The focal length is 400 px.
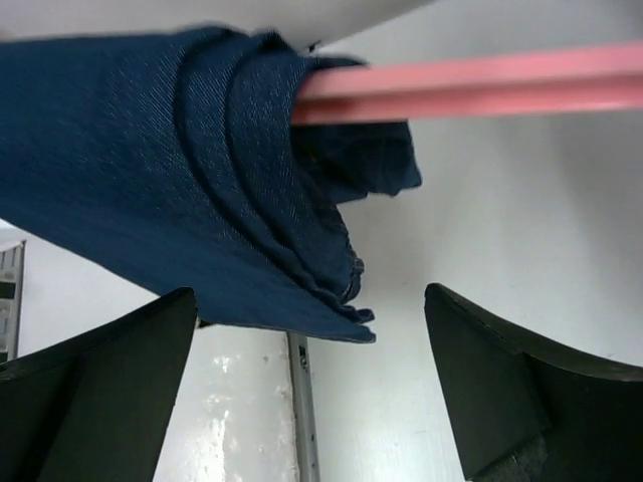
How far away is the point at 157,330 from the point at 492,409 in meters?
0.09

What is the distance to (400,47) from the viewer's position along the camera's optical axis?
0.47 metres

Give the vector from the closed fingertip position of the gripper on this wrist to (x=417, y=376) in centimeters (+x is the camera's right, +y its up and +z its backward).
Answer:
(9.6, -10.9, -23.5)

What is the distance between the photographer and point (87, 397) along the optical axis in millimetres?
81

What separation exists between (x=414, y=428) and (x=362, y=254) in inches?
7.07

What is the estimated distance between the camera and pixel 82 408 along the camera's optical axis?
0.08m

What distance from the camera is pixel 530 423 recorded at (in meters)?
0.07

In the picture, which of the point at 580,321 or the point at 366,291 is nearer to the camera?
the point at 580,321

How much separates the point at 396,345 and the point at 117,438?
33.5 cm

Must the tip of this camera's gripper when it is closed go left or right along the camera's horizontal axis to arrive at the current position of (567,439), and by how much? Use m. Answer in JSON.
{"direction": "right", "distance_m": 0.044}

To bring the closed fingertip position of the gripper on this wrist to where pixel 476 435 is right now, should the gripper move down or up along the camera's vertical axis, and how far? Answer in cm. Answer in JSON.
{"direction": "down", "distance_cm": 2.9}

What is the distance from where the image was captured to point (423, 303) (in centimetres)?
39.8

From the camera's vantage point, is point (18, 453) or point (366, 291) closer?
point (18, 453)

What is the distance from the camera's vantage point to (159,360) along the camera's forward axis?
0.12 m

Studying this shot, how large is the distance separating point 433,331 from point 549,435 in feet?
0.23

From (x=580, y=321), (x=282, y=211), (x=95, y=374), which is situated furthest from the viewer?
(x=580, y=321)

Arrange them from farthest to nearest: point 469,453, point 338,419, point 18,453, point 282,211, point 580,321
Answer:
point 338,419, point 580,321, point 282,211, point 469,453, point 18,453

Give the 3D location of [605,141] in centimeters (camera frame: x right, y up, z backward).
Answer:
(26.1, 9.5, -36.4)

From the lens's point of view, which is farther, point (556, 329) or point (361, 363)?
point (361, 363)

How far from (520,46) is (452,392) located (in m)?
0.43

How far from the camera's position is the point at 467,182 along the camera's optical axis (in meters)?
0.41

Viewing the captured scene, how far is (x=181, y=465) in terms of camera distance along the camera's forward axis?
46.5 cm

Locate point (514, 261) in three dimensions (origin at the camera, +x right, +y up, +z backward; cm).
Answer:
(18.0, -1.7, -37.2)

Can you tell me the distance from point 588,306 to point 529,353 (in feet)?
1.06

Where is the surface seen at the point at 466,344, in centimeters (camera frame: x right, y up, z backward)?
(3.8, -2.7, -10.5)

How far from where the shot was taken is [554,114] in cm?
38.7

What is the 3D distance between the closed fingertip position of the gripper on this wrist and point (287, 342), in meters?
0.31
